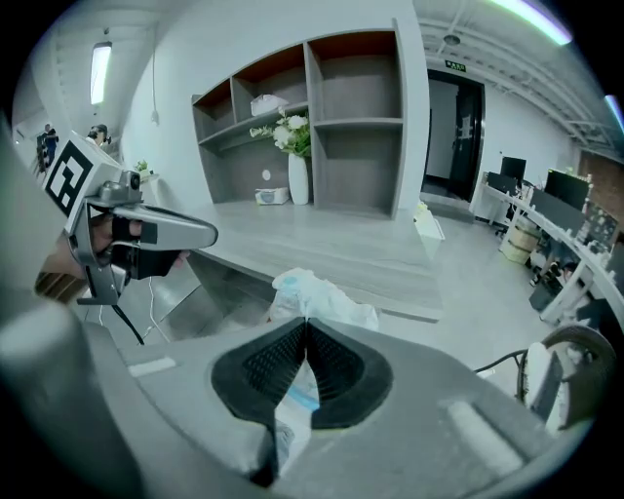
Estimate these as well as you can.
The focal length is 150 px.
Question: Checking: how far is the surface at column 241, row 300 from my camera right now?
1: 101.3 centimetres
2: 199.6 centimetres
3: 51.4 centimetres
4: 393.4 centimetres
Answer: 1

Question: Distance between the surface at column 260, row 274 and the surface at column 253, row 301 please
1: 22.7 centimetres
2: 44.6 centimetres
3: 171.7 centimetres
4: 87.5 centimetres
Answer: 4

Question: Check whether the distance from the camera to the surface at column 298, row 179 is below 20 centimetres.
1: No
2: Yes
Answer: 1

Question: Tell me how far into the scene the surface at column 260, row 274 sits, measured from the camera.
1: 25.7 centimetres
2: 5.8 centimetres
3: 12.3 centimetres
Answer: 1

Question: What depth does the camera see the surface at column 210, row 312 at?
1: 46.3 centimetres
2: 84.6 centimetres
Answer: 2

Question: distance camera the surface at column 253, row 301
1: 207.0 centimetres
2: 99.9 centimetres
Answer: 2

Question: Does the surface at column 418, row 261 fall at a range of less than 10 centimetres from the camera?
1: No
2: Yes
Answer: 1

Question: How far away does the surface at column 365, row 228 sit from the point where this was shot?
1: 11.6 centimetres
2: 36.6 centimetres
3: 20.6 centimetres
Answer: 2

